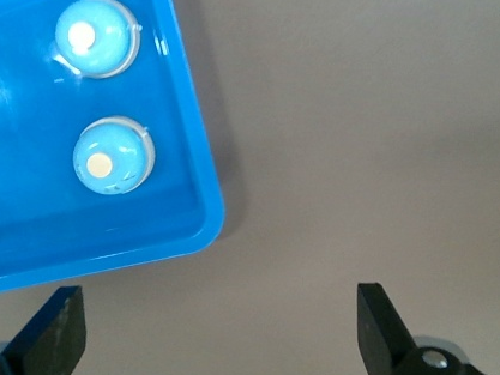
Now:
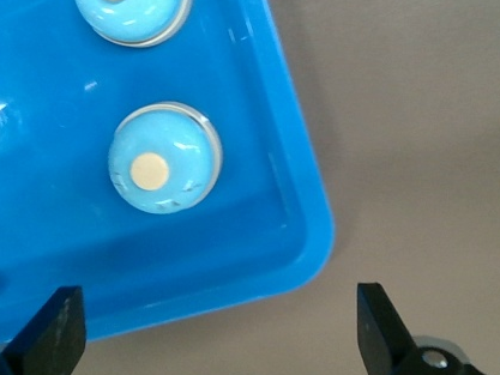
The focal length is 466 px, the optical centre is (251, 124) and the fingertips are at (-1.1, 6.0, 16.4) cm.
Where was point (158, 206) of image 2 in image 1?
[105, 189]
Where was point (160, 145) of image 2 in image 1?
[108, 148]
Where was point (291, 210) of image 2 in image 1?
[199, 198]
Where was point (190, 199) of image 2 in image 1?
[127, 185]
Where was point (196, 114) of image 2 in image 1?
[137, 126]
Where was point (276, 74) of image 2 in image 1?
[189, 105]
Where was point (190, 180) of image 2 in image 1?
[128, 172]
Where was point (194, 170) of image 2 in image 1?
[131, 166]
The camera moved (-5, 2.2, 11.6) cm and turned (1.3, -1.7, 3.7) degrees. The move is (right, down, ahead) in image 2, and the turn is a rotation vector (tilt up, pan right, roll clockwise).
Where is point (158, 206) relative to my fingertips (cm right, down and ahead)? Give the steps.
In image 1: (105, 189)
Lens distortion: small
Corrected for the turn = (105, 189) rotated by (-1.3, 1.7, -3.7) degrees = (124, 208)
Parallax in x = 124 - 158 = -34 px
Pixels from centre = 124 - 251 = -127 px
Depth = (focal length * move right - pixels from centre * move ahead) / parallax = (466 * (-5) - (-127) * 11.6) / (-34) = (-2330 - (-1473.2)) / (-34) = -856.8 / (-34) = 25.2 cm
Right of the camera = (x - centre x) * depth / focal length = (158 - 251) * 25.2 / 466 = -5.0 cm
Down from the camera = (y - centre y) * depth / focal length = (206 - 124) * 25.2 / 466 = 4.4 cm
From the fingertips = (right, down, depth) - fingertips = (-5.0, 4.4, 25.2) - (-1.1, 6.0, 16.4) = (-3.9, -1.6, 8.8) cm
Between the fingers? no
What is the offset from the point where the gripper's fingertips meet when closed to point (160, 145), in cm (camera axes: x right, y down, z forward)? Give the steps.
In image 1: (108, 148)
Lens distortion: small
Corrected for the turn = (108, 148) rotated by (-1.3, 1.7, -3.7) degrees = (125, 167)
Parallax in x = 125 - 160 = -35 px
Pixels from centre = 125 - 251 = -126 px
Depth = (focal length * move right - pixels from centre * move ahead) / parallax = (466 * (-5) - (-126) * 11.6) / (-35) = (-2330 - (-1461.6)) / (-35) = -868.4 / (-35) = 24.8 cm
Right of the camera = (x - centre x) * depth / focal length = (160 - 251) * 24.8 / 466 = -4.8 cm
Down from the camera = (y - centre y) * depth / focal length = (145 - 124) * 24.8 / 466 = 1.1 cm
From the fingertips = (right, down, depth) - fingertips = (-4.8, 1.1, 24.8) - (-1.1, 6.0, 16.4) = (-3.7, -4.9, 8.4) cm
Between the fingers? no
